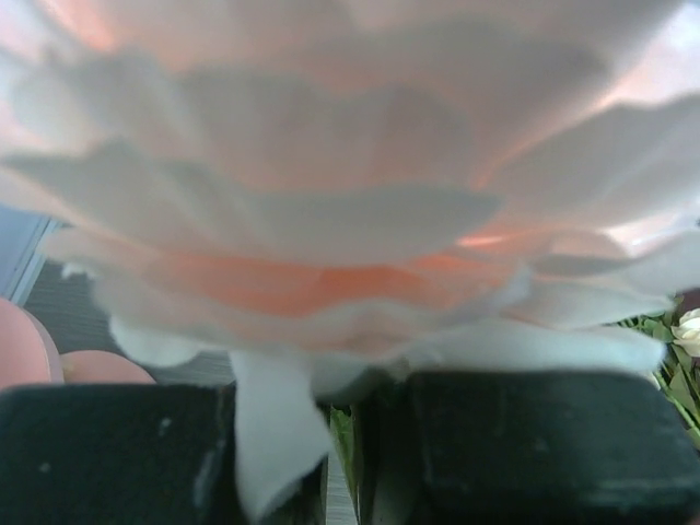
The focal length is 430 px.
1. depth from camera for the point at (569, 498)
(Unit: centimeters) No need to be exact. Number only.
3
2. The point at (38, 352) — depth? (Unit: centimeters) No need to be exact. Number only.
26
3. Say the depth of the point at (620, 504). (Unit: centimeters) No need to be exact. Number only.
3
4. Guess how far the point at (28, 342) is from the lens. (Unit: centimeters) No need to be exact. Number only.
26
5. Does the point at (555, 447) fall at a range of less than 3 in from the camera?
yes
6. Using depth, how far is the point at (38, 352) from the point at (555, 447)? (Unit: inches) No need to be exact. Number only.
12
